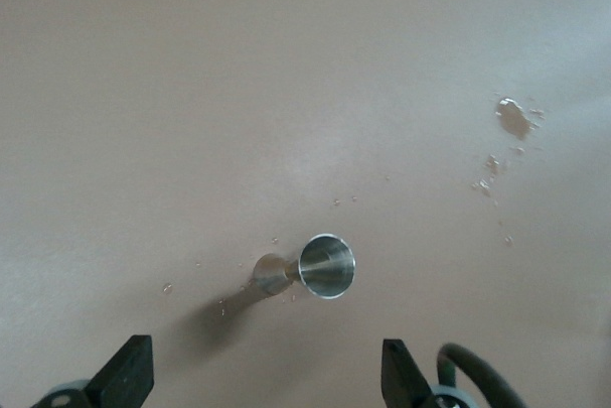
the jigger at column 323, row 267 alignment move from the tool axis - right 3.4 cm, up 0.7 cm
TCP advance needed to reach the jigger at column 323, row 267 - 13.7 cm
